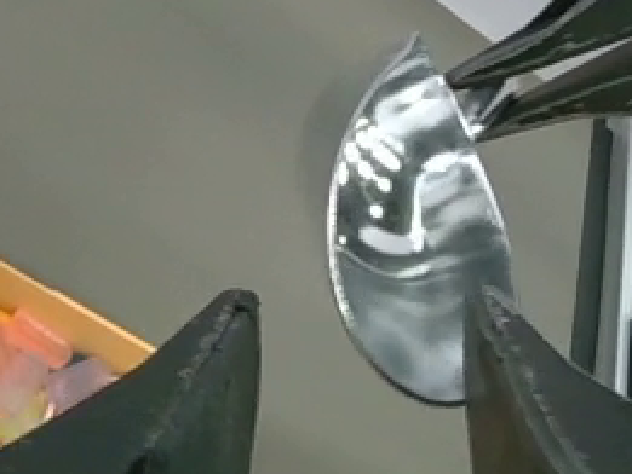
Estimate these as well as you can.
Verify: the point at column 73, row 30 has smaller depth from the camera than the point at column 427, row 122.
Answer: nope
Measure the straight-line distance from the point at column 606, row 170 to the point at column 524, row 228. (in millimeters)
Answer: 125 millimeters
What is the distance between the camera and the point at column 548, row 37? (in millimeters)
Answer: 243 millimeters
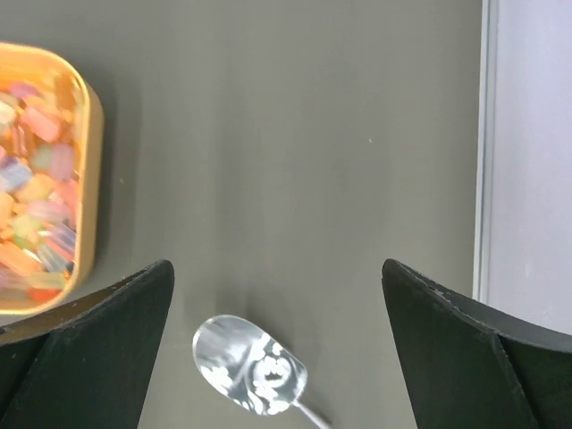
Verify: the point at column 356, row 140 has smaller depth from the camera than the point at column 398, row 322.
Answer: nope
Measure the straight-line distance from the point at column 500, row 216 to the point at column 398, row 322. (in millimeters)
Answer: 310 millimeters
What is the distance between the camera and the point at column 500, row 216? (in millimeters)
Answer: 370 millimeters
